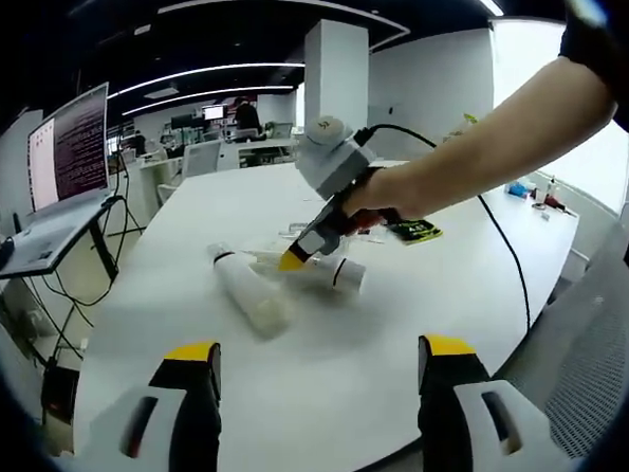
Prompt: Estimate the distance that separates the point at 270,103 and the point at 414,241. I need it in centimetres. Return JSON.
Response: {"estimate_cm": 652.5}

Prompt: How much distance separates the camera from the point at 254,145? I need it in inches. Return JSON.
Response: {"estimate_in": 94.0}

